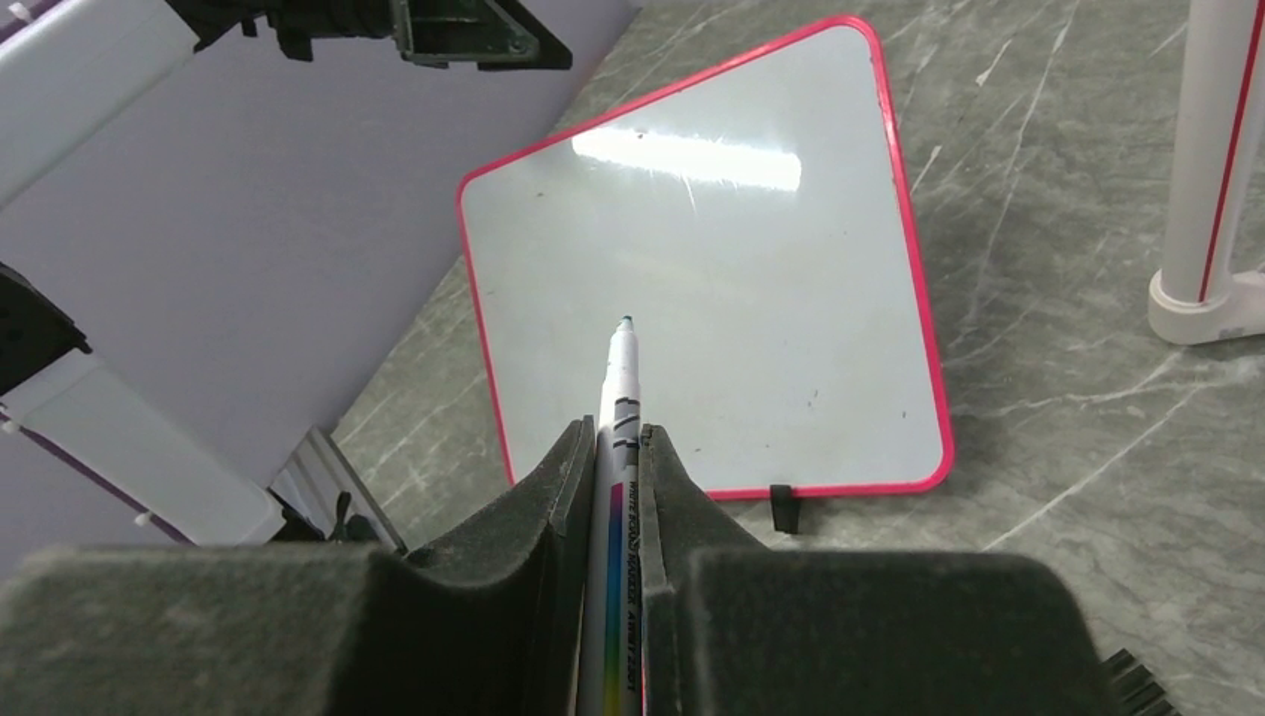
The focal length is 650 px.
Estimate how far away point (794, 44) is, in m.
0.381
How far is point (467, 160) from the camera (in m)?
0.826
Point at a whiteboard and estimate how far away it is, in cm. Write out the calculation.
Location: (704, 215)
Edges: (661, 92), (739, 498)
Size in the image = sqrt((739 - 661)^2 + (498 - 92)^2) = 413 px
Physical size: about 27.7 cm
Distance from the camera = focal length * physical size / size in the image = 650 * 27.7 / 413 = 43.6 cm
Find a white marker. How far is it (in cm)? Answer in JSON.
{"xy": [621, 612], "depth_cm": 10.2}
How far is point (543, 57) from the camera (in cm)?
48.8
